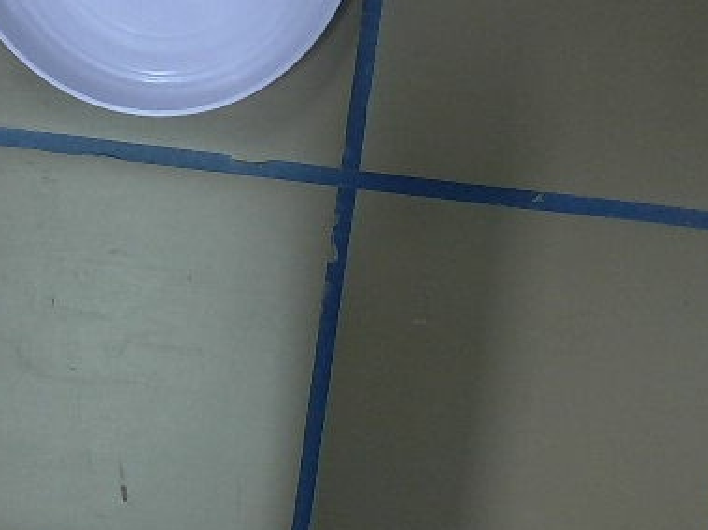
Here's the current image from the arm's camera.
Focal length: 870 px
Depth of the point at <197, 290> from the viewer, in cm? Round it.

47cm.

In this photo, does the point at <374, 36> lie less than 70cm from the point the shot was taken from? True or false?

True.

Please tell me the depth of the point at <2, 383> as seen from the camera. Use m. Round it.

0.47m.

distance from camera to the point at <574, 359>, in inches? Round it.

19in.

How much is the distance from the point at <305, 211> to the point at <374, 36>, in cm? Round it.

10cm.

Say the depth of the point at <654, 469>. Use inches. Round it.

20in.

